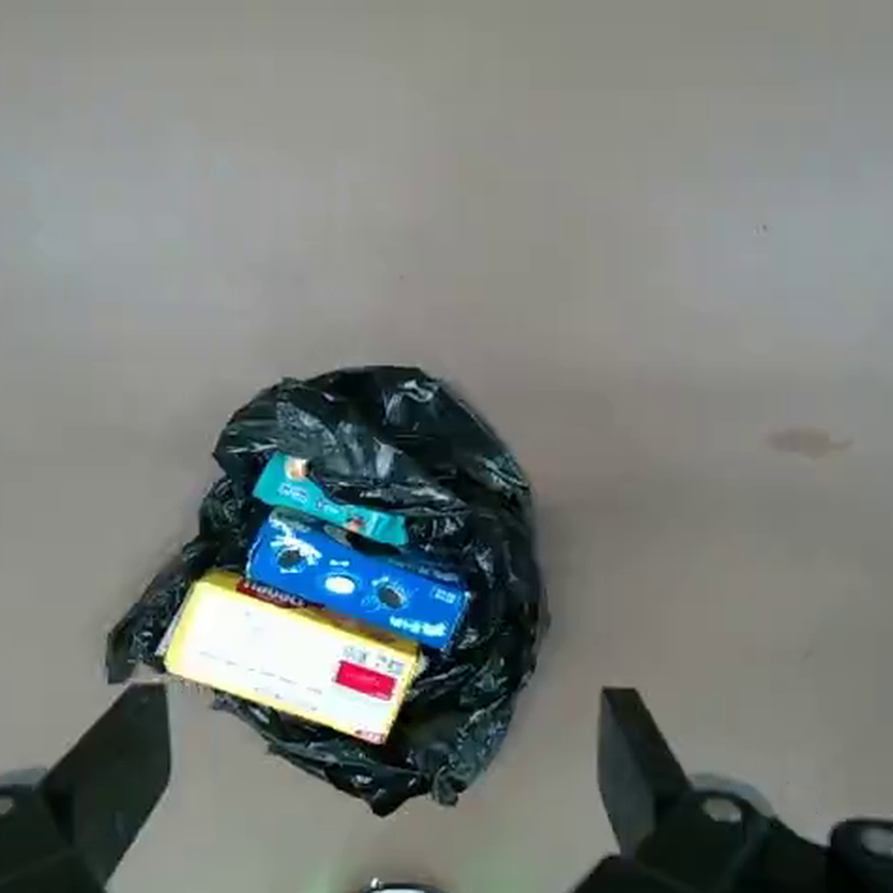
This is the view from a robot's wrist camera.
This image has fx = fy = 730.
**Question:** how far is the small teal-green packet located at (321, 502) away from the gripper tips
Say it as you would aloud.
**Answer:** forty-one centimetres

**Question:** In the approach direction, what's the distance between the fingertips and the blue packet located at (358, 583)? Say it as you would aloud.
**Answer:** forty-two centimetres

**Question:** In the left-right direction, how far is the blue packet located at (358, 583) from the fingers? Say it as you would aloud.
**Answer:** left five centimetres

